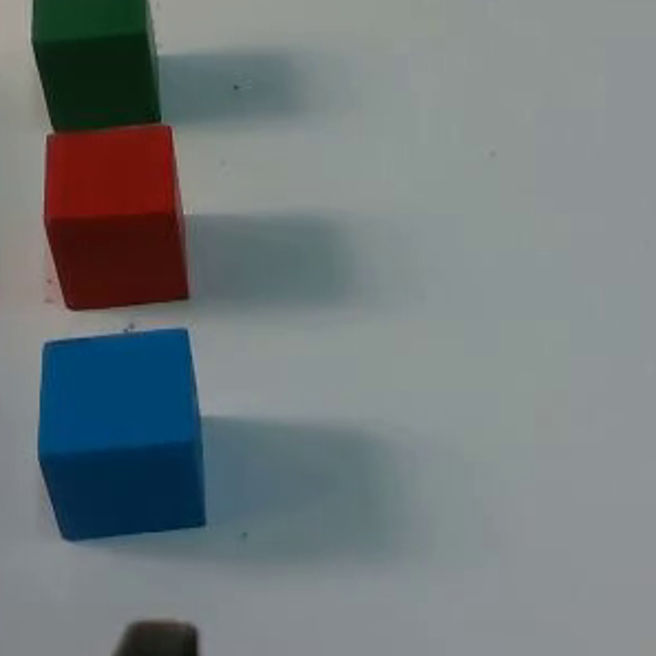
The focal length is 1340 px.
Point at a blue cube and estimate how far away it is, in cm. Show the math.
Pixel: (122, 431)
Opposite edges: (108, 336), (129, 534)
Size in pixels = sqrt((129 - 108)^2 + (534 - 336)^2) = 199 px
True size ≈ 6.7 cm
Depth = focal length * true size / size in pixels = 1340 * 6.7 / 199 = 45.1 cm
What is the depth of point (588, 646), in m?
0.417
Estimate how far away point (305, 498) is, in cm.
45.6
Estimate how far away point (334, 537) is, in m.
0.446
